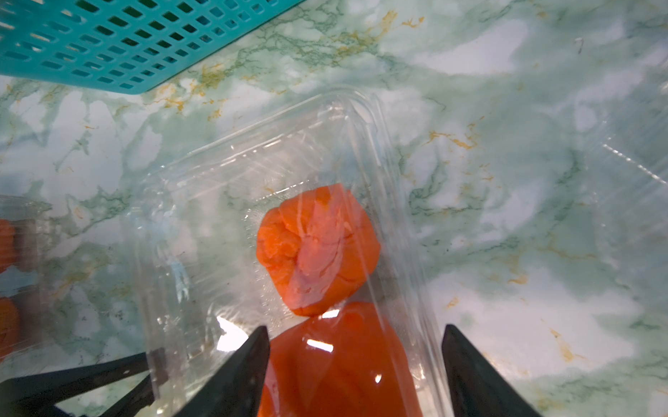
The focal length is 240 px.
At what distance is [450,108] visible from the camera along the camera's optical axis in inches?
5.80

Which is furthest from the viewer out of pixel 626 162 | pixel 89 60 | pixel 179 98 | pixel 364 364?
pixel 179 98

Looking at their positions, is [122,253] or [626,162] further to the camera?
[122,253]

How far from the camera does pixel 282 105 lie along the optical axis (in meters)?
0.179

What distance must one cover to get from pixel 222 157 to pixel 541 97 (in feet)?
0.712

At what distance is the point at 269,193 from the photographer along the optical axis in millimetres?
179

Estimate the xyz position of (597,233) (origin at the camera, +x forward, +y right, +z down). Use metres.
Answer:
(0.125, 0.146, 0.013)

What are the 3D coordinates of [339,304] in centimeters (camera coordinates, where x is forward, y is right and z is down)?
(11.5, 0.3, 4.2)

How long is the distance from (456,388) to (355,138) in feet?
0.439

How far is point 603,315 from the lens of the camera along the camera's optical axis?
123 mm

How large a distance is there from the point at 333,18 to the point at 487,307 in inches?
8.11

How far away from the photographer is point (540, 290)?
13.1 cm

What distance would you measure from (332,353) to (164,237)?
0.173 metres

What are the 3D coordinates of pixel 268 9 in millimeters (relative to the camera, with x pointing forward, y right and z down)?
(169, -46, -131)

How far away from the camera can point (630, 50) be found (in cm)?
12.2

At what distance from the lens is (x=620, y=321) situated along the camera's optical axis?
12.1 cm

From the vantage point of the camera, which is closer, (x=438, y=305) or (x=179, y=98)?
(x=438, y=305)

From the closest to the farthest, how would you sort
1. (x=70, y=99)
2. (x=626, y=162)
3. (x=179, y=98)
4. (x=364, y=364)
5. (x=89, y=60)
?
(x=364, y=364)
(x=626, y=162)
(x=89, y=60)
(x=179, y=98)
(x=70, y=99)

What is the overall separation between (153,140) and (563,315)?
0.310 meters

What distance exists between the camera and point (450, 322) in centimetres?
14.4

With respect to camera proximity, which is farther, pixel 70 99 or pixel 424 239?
pixel 70 99

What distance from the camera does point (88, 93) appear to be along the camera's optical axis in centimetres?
23.1
